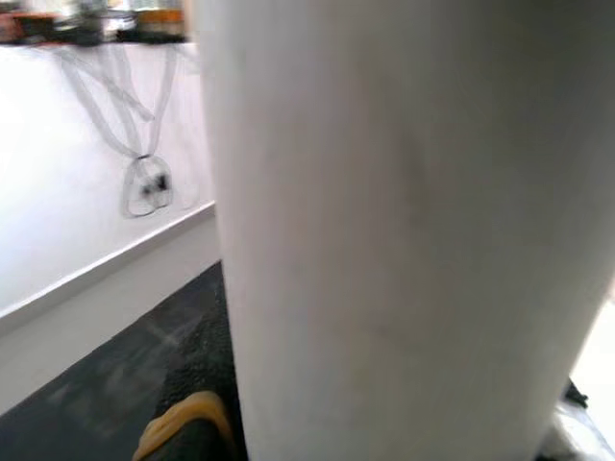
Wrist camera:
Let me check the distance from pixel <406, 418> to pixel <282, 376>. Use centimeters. roughly 2.0 centimetres
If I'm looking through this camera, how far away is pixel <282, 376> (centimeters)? roughly 6.1 centimetres
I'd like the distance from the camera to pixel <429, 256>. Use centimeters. roughly 4.9 centimetres
